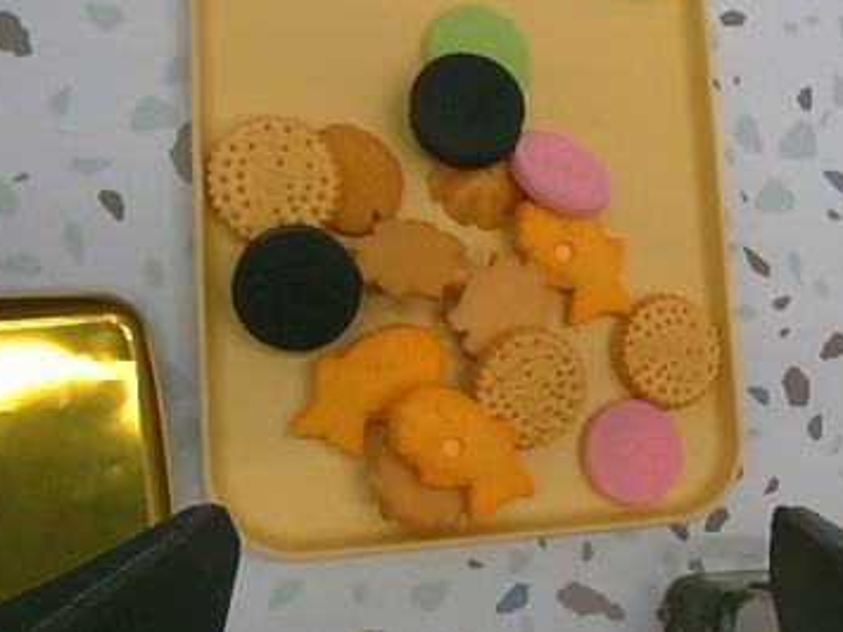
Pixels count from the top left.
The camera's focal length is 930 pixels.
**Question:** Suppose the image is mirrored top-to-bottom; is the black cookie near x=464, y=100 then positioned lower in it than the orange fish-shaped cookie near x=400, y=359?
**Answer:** Yes

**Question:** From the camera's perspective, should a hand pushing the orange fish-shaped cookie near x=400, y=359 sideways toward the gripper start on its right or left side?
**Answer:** Left

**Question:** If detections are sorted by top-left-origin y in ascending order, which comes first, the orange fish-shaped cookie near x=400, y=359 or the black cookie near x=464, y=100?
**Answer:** The black cookie

